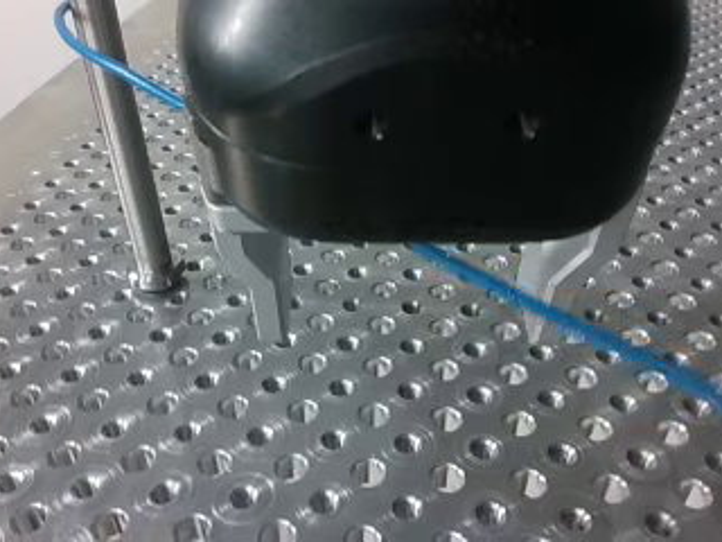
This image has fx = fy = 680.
Prompt: Does the upright steel post at (125, 159) lie farther from the camera than the perforated table at (210, 450)?
[A] No [B] Yes
Response: B

Prompt: Estimate the real-world distance between the spot at (104, 324) and the upright steel post at (125, 159).
[A] 3.6 cm [B] 8.1 cm [C] 5.4 cm
Response: C

Prompt: How far is it from the perforated table at (210, 450) over to the spot at (5, 276)?
[A] 12.0 cm [B] 6.9 cm
Response: A

Prompt: How far back from the lens is the spot at (226, 513)?
[A] 8.3 cm [B] 32.3 cm [C] 16.4 cm
Response: C

Prompt: Quick one: depth of the spot at (174, 509)?
[A] 16.5 cm [B] 10.8 cm
Response: A

Prompt: What's the range from the camera to the spot at (5, 276)?
[A] 52.9 cm [B] 24.7 cm
Response: B

